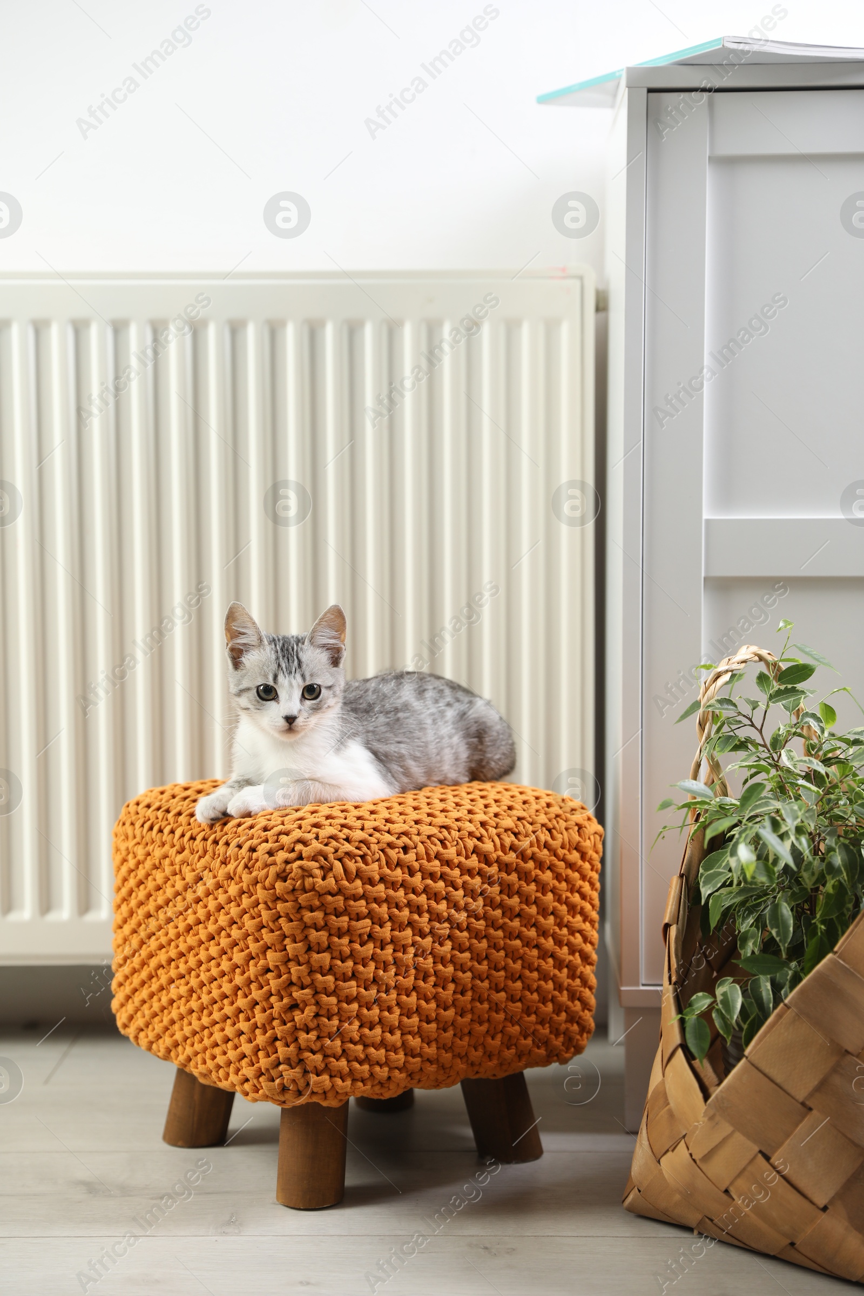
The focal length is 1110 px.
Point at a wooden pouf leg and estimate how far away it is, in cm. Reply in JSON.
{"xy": [311, 1156], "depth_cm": 100.9}
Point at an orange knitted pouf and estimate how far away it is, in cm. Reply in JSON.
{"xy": [358, 940], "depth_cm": 96.3}
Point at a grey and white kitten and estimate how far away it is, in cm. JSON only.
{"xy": [343, 724], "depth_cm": 110.6}
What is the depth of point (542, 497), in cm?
137.0
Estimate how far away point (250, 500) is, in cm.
137.7
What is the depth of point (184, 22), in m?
1.45
